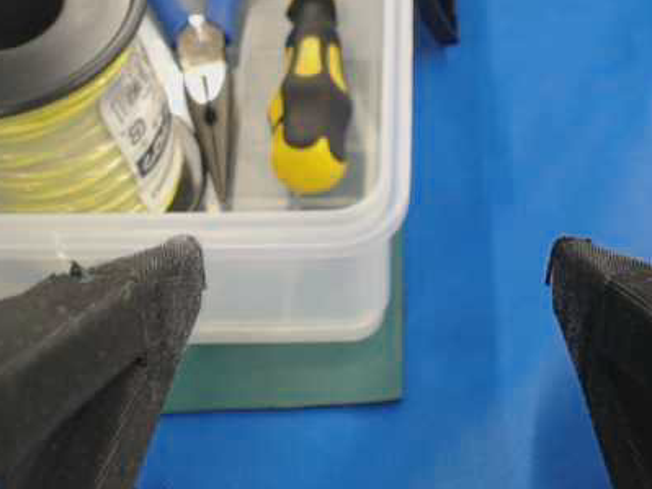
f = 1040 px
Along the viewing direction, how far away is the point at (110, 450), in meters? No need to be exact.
0.14 meters
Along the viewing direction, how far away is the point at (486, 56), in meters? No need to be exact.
0.40 meters
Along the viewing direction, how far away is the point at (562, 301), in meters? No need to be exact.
0.16 meters
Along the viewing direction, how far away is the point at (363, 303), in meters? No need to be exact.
0.31 meters
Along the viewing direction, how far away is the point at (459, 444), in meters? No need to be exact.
0.31 meters
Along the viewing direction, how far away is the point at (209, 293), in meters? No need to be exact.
0.30 meters
